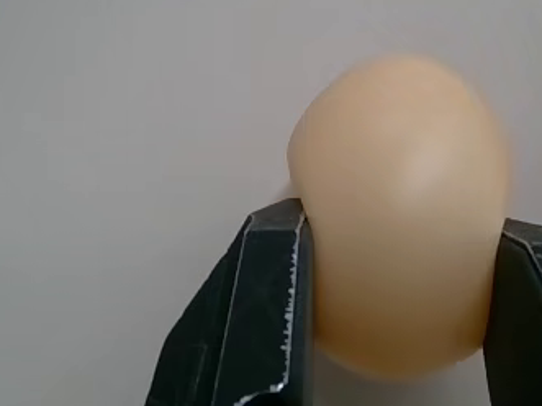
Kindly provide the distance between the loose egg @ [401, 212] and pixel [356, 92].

around 2.0 cm

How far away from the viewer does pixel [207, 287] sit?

around 7.3 cm

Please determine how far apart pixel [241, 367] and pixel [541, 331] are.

around 3.3 cm

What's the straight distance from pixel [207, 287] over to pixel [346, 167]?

around 2.6 cm

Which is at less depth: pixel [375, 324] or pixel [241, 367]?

pixel [241, 367]

